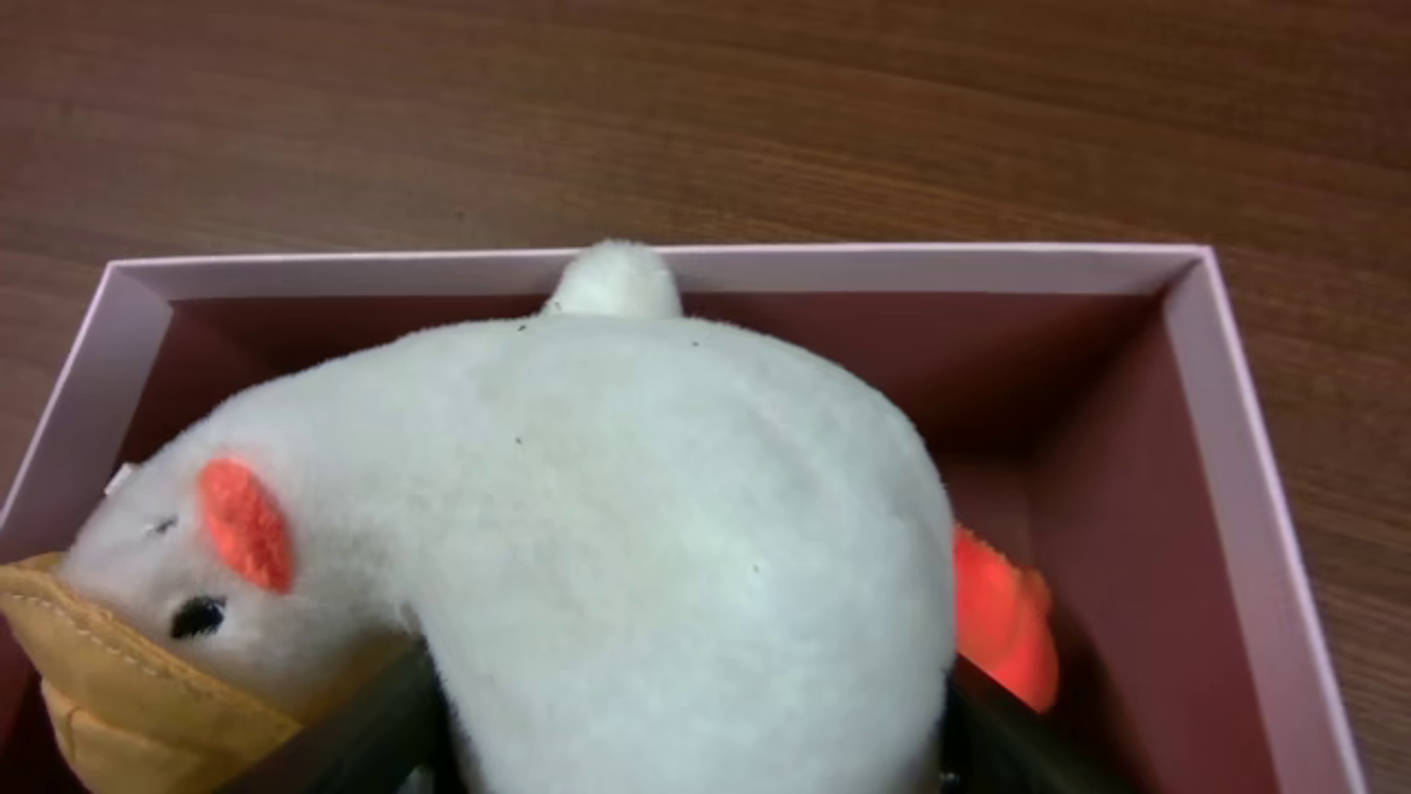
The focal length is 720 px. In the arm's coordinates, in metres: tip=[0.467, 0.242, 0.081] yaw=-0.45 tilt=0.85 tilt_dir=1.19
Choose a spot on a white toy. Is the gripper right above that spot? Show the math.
White toy: pixel (596, 488)
Where the gripper would land: (697, 657)
Gap right in the image: about -0.008 m
Gap up in the image: about 0.014 m
Image right, in the arm's axes = (cos(yaw), sin(yaw)) = (cos(-0.45), sin(-0.45)) = (0.900, -0.435)
Image up, in the arm's axes = (-sin(yaw), cos(yaw)) = (0.435, 0.900)
Move = gap right * image right + gap up * image up = -0.008 * (0.900, -0.435) + 0.014 * (0.435, 0.900) = (-0.001, 0.016) m
New position = tip + move = (0.467, 0.242) + (-0.001, 0.016) = (0.466, 0.258) m
Length of the move = sqrt((-0.001)^2 + 0.016^2) = 0.016 m
Lined up (within 0.02 m)? 0.016 < 0.02, so yes
